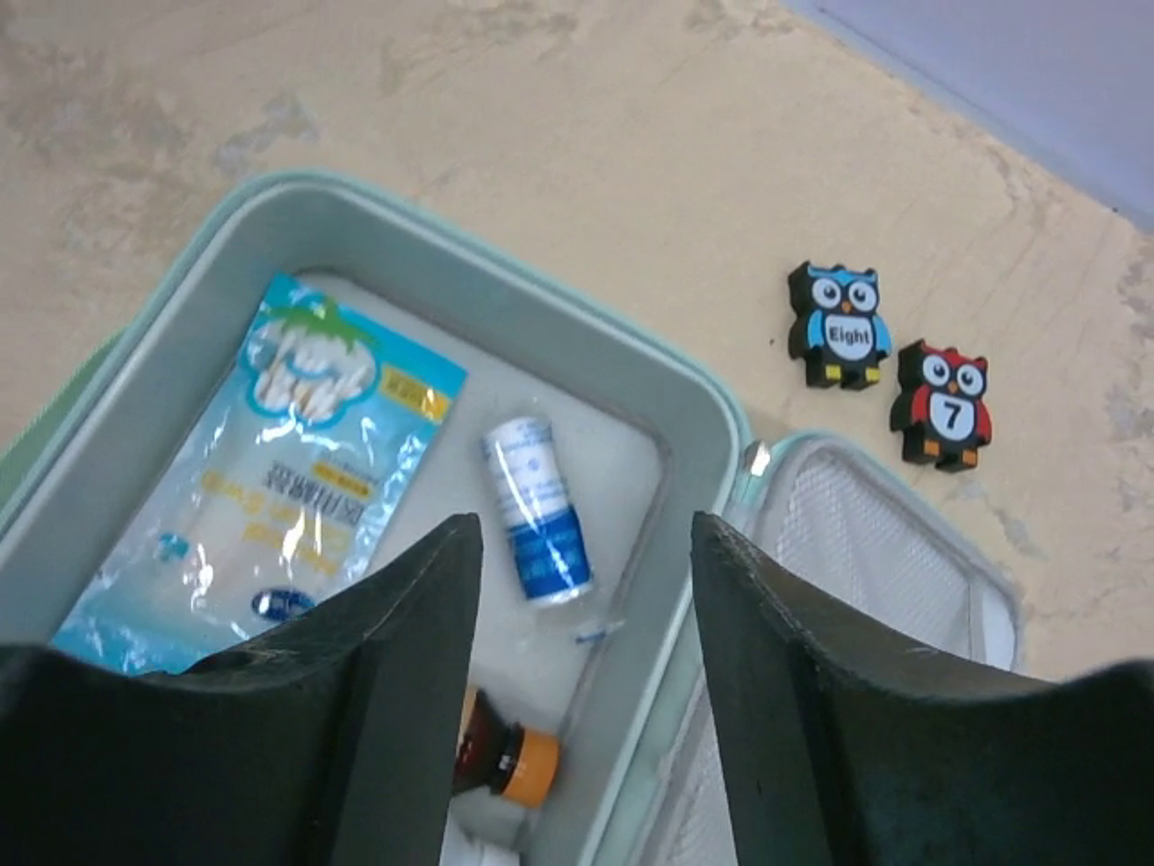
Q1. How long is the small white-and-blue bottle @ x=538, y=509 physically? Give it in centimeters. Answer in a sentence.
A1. Lengthwise, the small white-and-blue bottle @ x=538, y=509 comes in at around 8.3 centimeters.

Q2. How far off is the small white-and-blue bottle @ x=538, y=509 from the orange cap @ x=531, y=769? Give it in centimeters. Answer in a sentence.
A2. Measured in 3D, the distance from the orange cap @ x=531, y=769 to the small white-and-blue bottle @ x=538, y=509 is 10.4 centimeters.

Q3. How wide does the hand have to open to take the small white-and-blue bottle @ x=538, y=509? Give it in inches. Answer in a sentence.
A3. A gripper closing on the small white-and-blue bottle @ x=538, y=509 needs an opening of about 1.2 inches.

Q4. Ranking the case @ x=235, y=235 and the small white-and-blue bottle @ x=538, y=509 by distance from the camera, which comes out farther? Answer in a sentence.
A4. Measured from the camera, the farther of the case @ x=235, y=235 and the small white-and-blue bottle @ x=538, y=509 is the small white-and-blue bottle.

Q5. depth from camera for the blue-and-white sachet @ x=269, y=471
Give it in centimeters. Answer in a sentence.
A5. The range from the camera to the blue-and-white sachet @ x=269, y=471 is 29.5 centimeters.

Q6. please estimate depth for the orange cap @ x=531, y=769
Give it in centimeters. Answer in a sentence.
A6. The depth of the orange cap @ x=531, y=769 is 27.8 centimeters.

